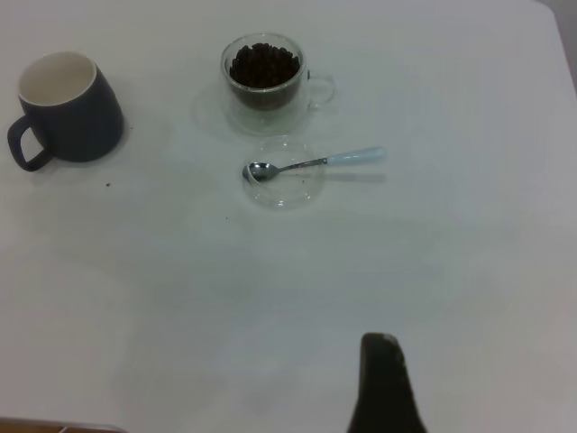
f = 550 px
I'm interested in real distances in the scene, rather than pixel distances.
Input: What's the spatial distance between point 108,208 and point 343,382?
Output: Approx. 28.8 centimetres.
Input: between point 464,292 and point 491,95 which is further from camera
Output: Point 491,95.
Input: Report the depth value at point 523,351.
Output: Approx. 47.1 centimetres.
Input: camera to point 517,188 distance pls
Output: Approx. 55.8 centimetres.
Input: Determine whether point 386,255 is located at a distance greater than 30 centimetres from the camera.
Output: Yes.
Input: In three-dimensional space, how far apart are point 464,292 and point 517,188?
Output: Approx. 13.4 centimetres.
Input: Straight-line distance, point 491,95 to point 386,255?
Output: Approx. 24.6 centimetres.
Input: What's the distance from my viewpoint to point 108,208?
Output: Approx. 55.8 centimetres.
